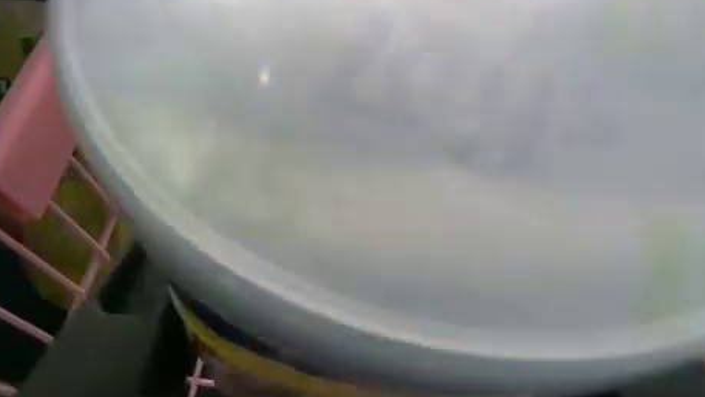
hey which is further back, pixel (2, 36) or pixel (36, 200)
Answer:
Pixel (2, 36)
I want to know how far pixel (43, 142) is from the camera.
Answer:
17.2 centimeters
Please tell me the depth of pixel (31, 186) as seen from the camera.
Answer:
16.7 centimeters
